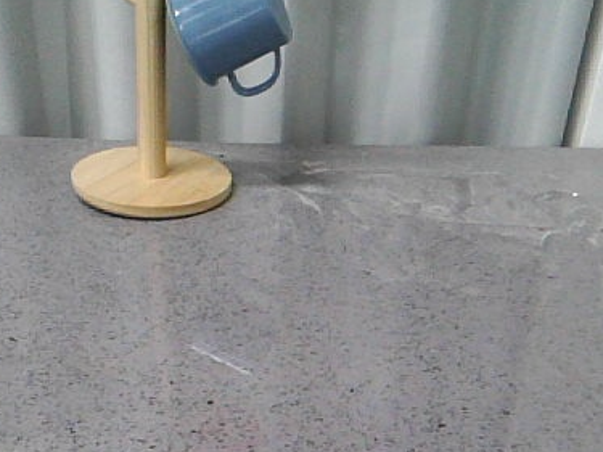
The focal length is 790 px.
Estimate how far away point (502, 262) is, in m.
0.540
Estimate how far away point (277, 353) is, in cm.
43.5
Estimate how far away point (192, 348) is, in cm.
43.7
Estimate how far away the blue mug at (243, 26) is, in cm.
55.2
